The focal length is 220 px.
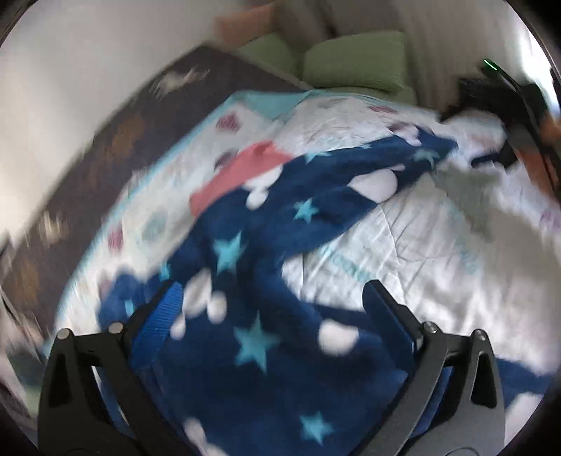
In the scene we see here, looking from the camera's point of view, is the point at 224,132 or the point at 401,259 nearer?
the point at 401,259

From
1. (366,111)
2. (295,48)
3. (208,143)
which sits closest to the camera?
(366,111)

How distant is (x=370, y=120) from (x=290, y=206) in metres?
0.372

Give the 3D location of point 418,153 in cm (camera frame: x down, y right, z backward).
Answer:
(-9.5, 20.2, -23.7)

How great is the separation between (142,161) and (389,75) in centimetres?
100.9

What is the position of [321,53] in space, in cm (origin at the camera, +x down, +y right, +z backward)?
(-84.5, 24.8, -81.1)

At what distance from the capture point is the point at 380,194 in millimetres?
212

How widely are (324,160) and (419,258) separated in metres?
0.163

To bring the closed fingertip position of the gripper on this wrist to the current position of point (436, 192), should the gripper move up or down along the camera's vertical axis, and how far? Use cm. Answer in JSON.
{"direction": "up", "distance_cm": 6.8}

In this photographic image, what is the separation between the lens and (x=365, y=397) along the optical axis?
0.321ft

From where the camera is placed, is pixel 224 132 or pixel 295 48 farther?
pixel 295 48

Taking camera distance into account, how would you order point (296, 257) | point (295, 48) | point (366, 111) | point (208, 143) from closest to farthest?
point (296, 257) < point (366, 111) < point (208, 143) < point (295, 48)

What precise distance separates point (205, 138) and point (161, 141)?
195 millimetres

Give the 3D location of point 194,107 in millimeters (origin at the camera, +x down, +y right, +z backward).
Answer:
(-472, -320, -758)

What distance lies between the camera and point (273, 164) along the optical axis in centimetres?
31.1

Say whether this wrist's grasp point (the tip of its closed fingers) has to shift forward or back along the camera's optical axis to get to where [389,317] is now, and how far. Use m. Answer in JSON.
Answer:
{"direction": "back", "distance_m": 0.052}

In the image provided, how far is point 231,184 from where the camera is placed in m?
0.334

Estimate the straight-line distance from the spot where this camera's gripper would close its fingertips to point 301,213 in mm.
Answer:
102

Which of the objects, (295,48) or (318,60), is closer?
(318,60)

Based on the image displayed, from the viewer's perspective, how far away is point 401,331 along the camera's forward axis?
66 mm

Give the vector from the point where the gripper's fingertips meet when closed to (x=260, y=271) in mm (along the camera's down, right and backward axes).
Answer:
(9, -10, -60)

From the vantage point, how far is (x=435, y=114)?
1.249 feet

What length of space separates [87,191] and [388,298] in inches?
41.36

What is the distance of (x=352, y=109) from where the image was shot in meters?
0.510

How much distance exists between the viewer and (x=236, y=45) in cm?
87.4

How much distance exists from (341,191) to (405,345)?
18.1 cm

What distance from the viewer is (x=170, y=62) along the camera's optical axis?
844 mm
